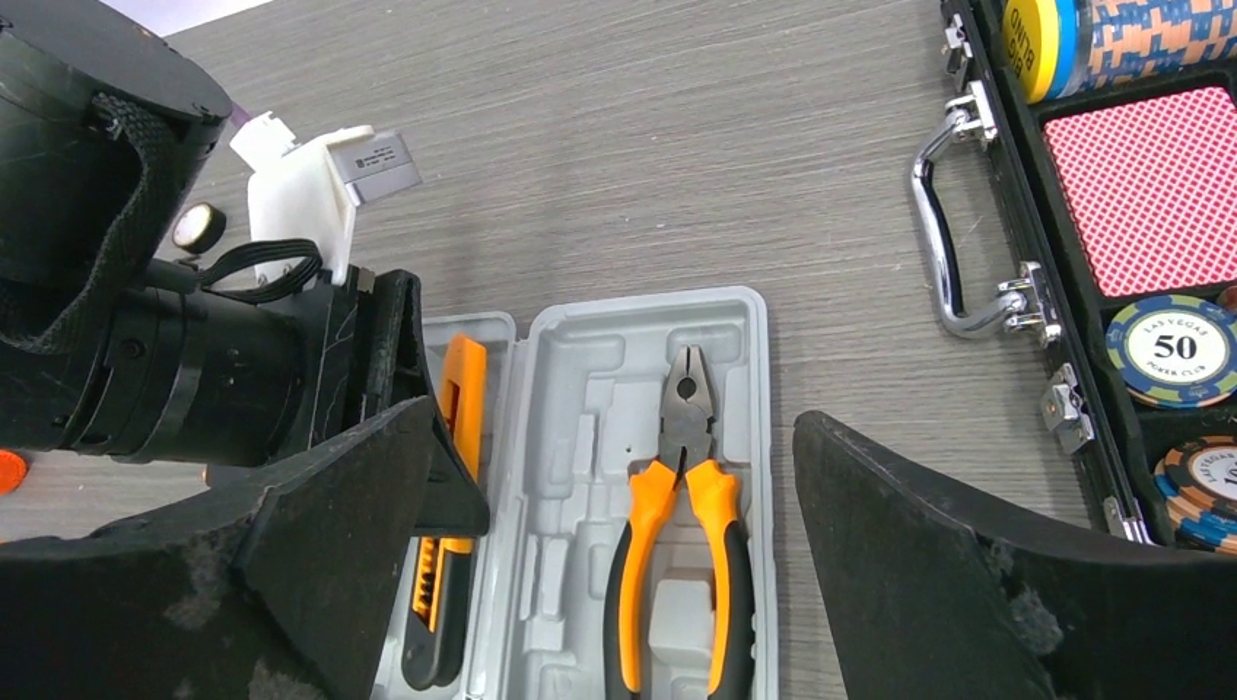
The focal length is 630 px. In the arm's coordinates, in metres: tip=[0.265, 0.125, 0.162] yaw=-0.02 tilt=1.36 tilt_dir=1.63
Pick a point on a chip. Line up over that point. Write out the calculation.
Chip: pixel (1170, 336)
Spot straight below the gripper: (728, 523)
Error right in the picture ~ 0.164 m
Error up in the picture ~ 0.052 m
Picture right, in the arm's axes = (cos(yaw), sin(yaw)) = (cos(-0.02), sin(-0.02)) = (1.000, -0.020)
Picture up, in the arm's axes = (-sin(yaw), cos(yaw)) = (0.020, 1.000)
Move = error right * picture right + error up * picture up = 0.164 * (1.000, -0.020) + 0.052 * (0.020, 1.000) = (0.165, 0.049) m
Goal = tip + move = (0.265, 0.125) + (0.165, 0.049) = (0.430, 0.174) m
Distance to move = sqrt(0.165**2 + 0.049**2) = 0.172 m
Lined up already (within 0.02 m)? 0.172 >= 0.02, so no
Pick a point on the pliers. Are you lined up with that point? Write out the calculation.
Pliers: pixel (684, 463)
Spot straight below the gripper: (728, 523)
Error right in the picture ~ -0.019 m
Error up in the picture ~ 0.029 m
Picture right, in the arm's axes = (cos(yaw), sin(yaw)) = (cos(-0.02), sin(-0.02)) = (1.000, -0.020)
Picture up, in the arm's axes = (-sin(yaw), cos(yaw)) = (0.020, 1.000)
Move = error right * picture right + error up * picture up = -0.019 * (1.000, -0.020) + 0.029 * (0.020, 1.000) = (-0.018, 0.029) m
Goal = tip + move = (0.265, 0.125) + (-0.018, 0.029) = (0.247, 0.154) m
Distance to move = sqrt((-0.018)**2 + 0.029**2) = 0.034 m
Lined up (within 0.02 m)? 0.034 >= 0.02, so no
